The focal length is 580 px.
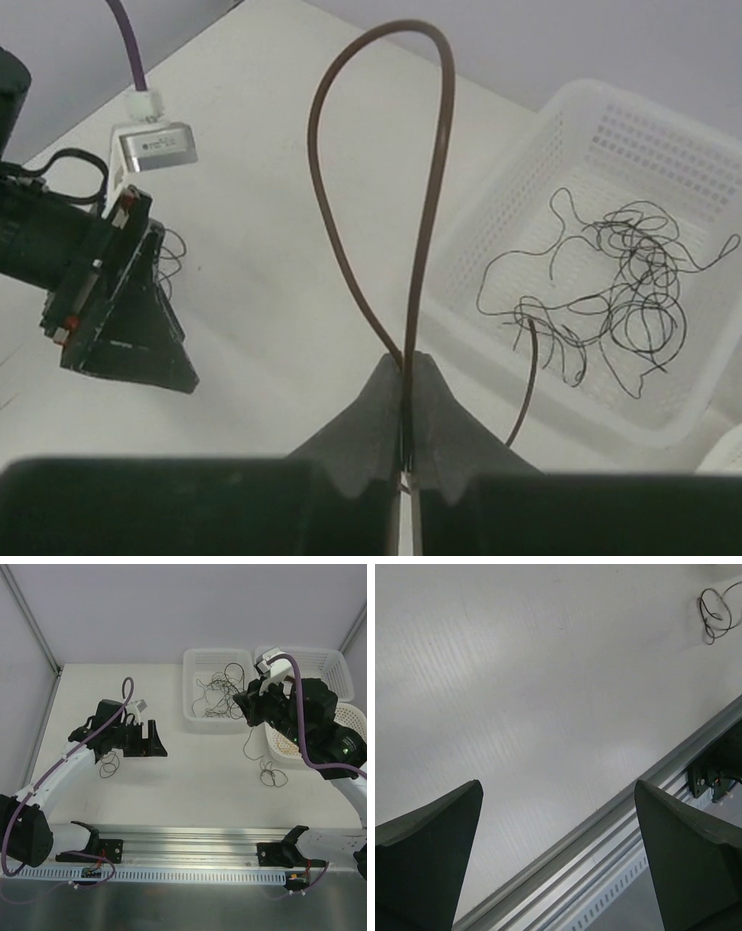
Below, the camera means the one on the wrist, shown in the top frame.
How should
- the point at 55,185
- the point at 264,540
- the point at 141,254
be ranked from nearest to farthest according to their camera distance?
the point at 264,540 → the point at 141,254 → the point at 55,185

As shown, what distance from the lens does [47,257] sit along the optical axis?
13.41 inches

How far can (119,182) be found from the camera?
1.223 feet

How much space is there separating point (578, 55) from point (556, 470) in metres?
0.47

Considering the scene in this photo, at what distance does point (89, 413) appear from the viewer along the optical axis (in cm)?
57.9

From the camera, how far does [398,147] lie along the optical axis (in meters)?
0.74

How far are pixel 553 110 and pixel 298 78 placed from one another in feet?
1.23

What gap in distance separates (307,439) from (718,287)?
44.2 cm

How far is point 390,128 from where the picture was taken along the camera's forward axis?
0.76 m

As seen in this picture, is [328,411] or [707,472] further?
[328,411]

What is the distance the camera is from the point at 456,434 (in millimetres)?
86

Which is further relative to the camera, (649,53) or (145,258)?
(649,53)

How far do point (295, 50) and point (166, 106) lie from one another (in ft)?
0.66

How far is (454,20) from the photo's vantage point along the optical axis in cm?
73.9

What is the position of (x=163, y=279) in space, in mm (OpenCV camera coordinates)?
(-232, 2, 655)

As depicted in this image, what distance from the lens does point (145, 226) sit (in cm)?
35.4

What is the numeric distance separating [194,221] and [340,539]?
69.4 centimetres

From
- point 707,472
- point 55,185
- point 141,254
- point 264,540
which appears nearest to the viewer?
point 264,540

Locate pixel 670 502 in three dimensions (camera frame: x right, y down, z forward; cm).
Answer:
(1.6, 1.2, 2.9)

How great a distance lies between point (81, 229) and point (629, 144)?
0.57 m

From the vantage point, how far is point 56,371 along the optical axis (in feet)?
1.98

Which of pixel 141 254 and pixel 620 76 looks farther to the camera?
pixel 620 76

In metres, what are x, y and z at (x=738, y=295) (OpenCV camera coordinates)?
(0.336, 0.016, 0.495)
